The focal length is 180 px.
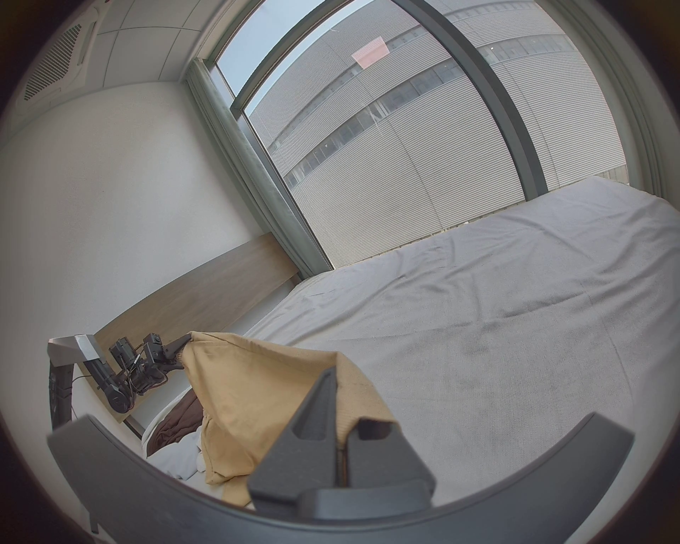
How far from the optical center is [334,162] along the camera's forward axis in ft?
3.598

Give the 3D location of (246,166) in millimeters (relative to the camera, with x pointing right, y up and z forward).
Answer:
(-677, 767, 1139)

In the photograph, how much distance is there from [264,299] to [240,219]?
655mm

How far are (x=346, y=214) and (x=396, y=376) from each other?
1.117 metres

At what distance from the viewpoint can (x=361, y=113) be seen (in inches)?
34.27

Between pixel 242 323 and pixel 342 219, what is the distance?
3.178ft

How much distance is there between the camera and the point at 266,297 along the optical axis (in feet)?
4.138

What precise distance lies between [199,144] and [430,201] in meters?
1.826

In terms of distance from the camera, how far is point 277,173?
1312 millimetres

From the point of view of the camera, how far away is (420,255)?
722mm

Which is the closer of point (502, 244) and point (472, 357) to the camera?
point (472, 357)

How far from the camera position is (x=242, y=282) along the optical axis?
43.12 inches

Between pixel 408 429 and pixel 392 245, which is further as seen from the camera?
pixel 392 245

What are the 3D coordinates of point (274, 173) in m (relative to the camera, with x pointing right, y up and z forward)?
(-0.512, 0.776, 1.290)

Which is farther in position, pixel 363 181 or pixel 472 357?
pixel 363 181

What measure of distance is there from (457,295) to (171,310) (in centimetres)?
122.1

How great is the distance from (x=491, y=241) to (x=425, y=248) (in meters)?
0.291

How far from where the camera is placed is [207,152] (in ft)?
3.779

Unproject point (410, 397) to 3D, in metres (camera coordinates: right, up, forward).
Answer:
(0.109, -0.193, 0.237)

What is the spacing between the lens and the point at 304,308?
86.2 centimetres

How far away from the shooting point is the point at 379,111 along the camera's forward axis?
0.826 m

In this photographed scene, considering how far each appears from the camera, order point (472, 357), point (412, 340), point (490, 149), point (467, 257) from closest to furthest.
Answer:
point (472, 357) → point (412, 340) → point (467, 257) → point (490, 149)

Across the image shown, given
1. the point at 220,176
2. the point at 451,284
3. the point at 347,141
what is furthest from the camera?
the point at 220,176
